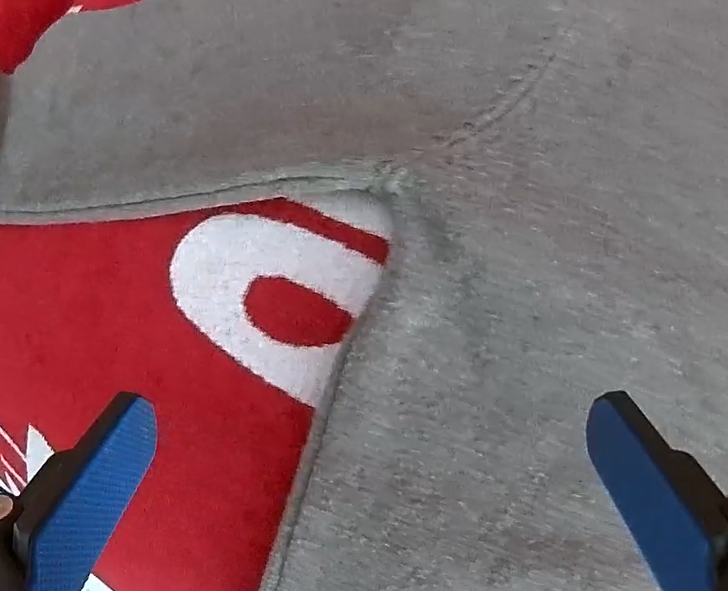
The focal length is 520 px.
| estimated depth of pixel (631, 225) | 0.164 m |
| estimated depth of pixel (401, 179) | 0.180 m |
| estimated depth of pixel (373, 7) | 0.203 m |
